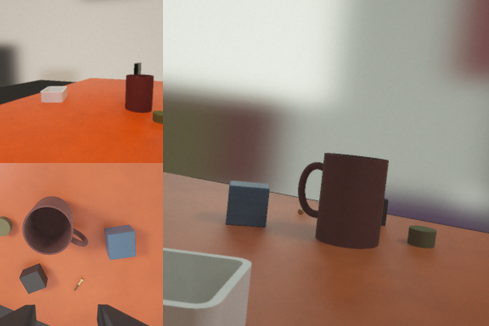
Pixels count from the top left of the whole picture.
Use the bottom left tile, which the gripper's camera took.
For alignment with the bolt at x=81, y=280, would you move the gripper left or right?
right
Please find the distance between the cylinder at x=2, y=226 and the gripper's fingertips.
about 35.6 cm
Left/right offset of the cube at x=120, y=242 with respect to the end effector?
10.1 cm right
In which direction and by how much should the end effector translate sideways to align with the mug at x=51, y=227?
3.3 cm left
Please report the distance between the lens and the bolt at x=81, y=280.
about 51.1 cm
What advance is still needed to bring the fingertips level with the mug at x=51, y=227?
about 34.7 cm
